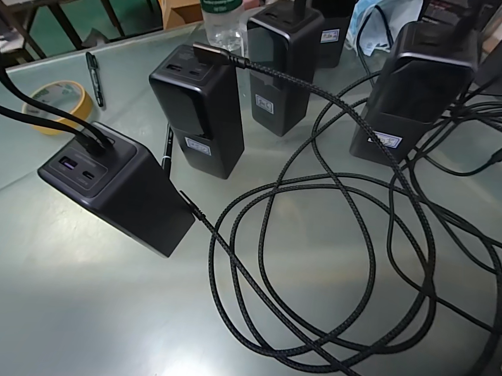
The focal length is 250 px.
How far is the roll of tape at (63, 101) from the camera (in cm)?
35.2
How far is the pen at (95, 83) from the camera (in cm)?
38.8
